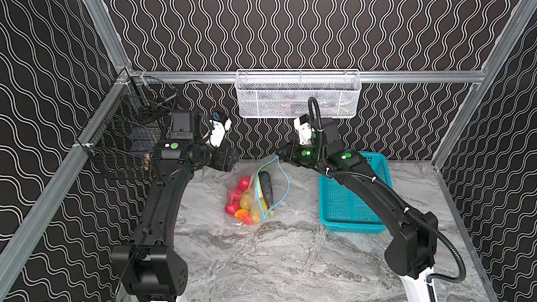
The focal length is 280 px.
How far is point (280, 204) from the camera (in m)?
1.08
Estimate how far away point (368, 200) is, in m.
0.62
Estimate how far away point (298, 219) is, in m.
1.05
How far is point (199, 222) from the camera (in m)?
1.04
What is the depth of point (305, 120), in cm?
80.4
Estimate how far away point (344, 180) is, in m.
0.65
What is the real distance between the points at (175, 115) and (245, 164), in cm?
59.3
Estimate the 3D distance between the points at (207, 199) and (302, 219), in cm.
38.2
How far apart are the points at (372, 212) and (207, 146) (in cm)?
42.5
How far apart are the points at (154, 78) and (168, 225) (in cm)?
65.1
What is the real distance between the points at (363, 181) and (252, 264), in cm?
49.7
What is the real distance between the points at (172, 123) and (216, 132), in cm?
11.8
